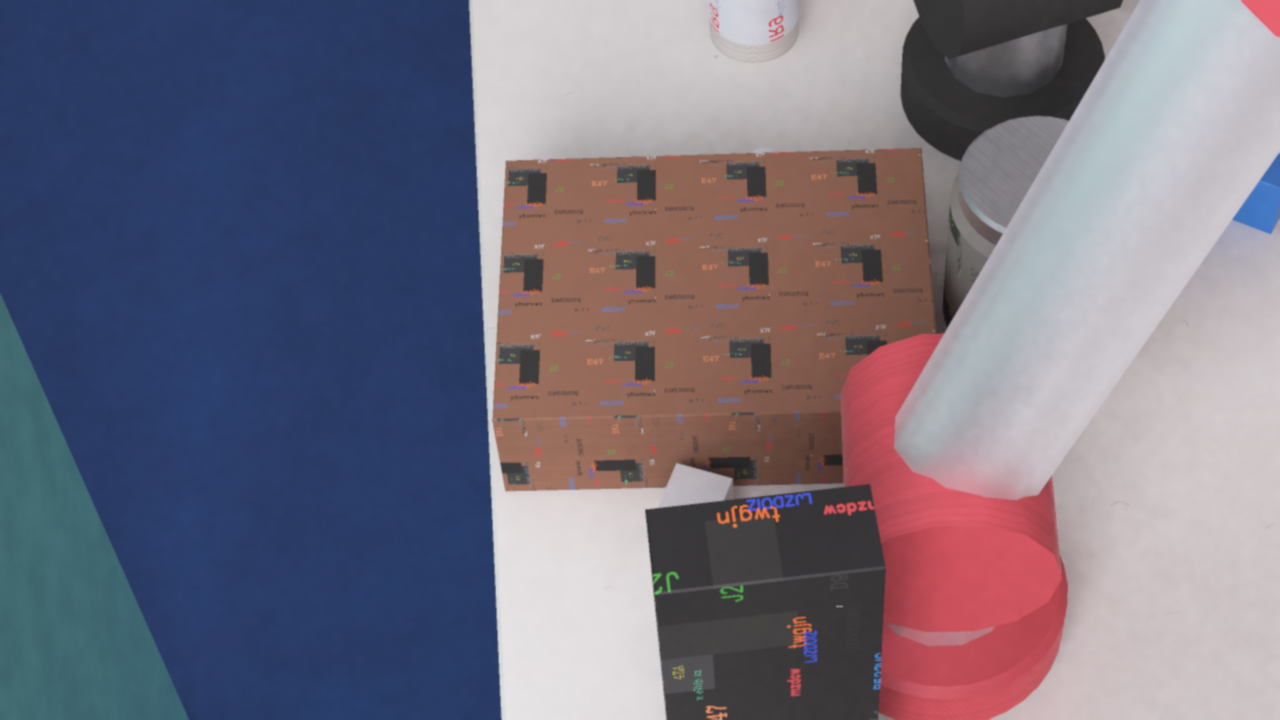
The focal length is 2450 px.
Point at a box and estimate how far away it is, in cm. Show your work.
Pixel: (698, 311)
Endpoints: (497, 327), (934, 314)
Size in pixels = sqrt((934 - 497)**2 + (327 - 314)**2) = 437 px
Actual size ~ 20.7 cm
Distance = focal length * actual size / size in pixels = 2450 * 20.7 / 437 = 116.1 cm
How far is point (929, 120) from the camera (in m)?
1.279
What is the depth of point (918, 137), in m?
1.302
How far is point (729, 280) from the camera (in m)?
1.175
